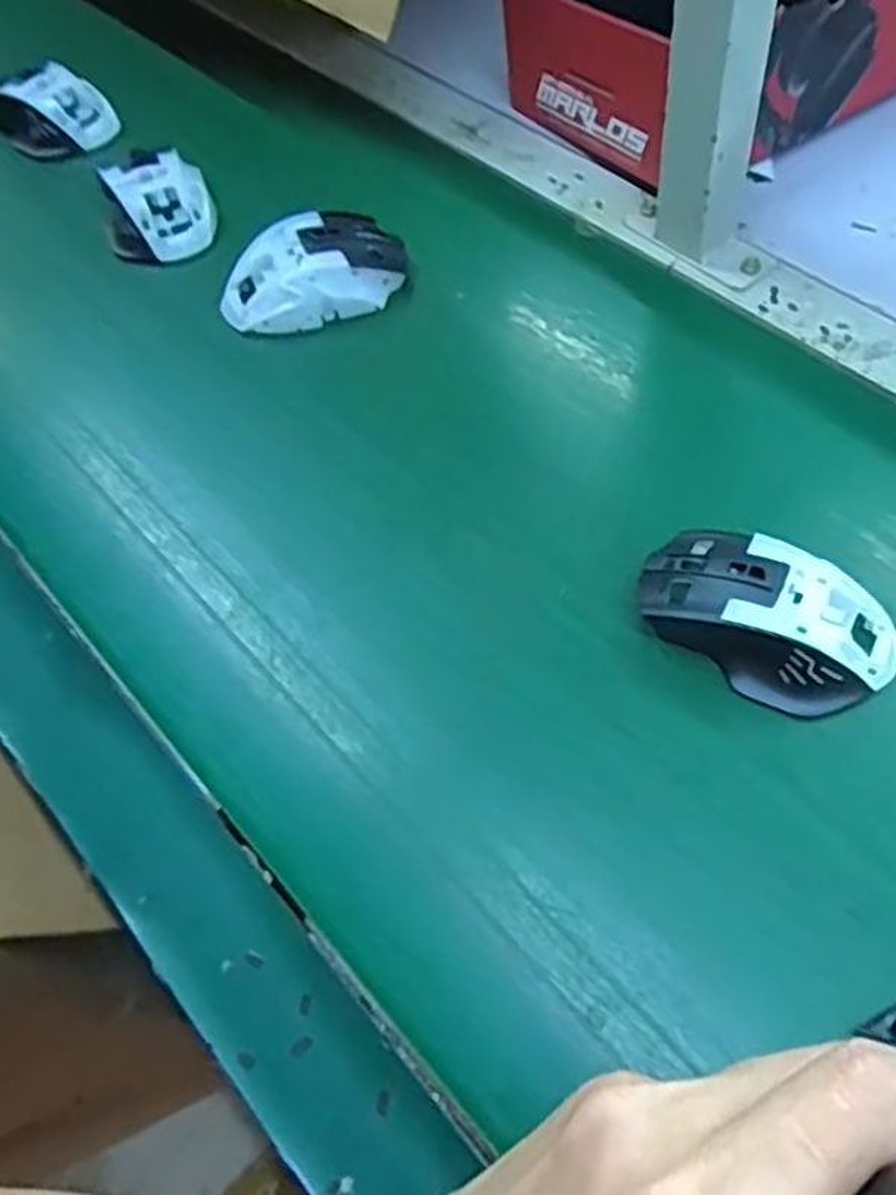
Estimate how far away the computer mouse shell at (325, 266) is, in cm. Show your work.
Edge pixels: (219, 305), (408, 257)
Physical span ≈ 11.7 cm
Span in pixels = √((408 - 219)² + (305 - 257)²) = 195 px
Focal length ≈ 890 px
Depth = focal length · physical span / span in pixels = 890 · 11.7 / 195 = 53.4 cm
